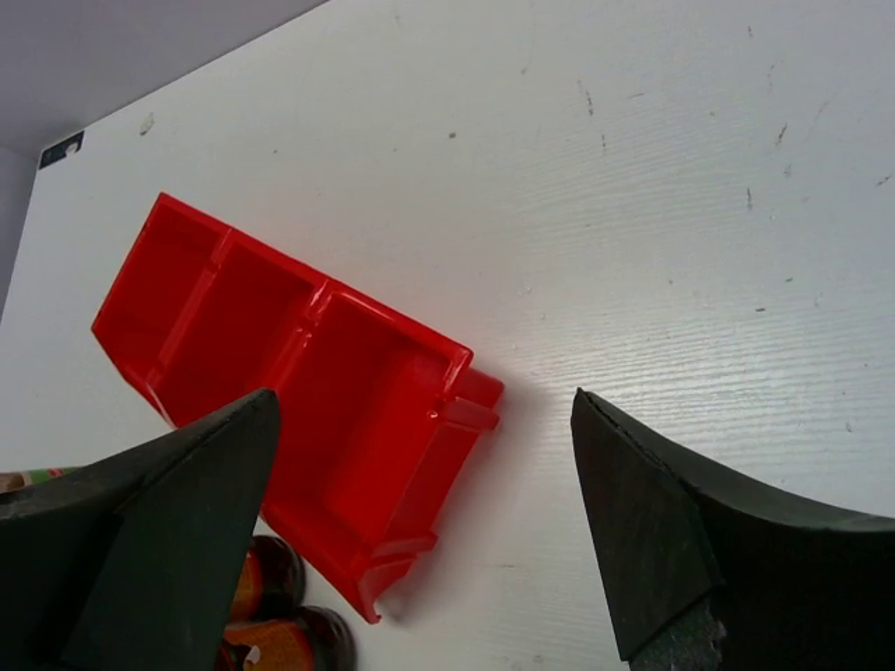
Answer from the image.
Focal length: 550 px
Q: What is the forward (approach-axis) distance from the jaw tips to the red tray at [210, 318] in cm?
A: Something like 21.1 centimeters.
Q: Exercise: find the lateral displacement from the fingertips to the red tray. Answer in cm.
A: 18.7 centimeters left, more or less.
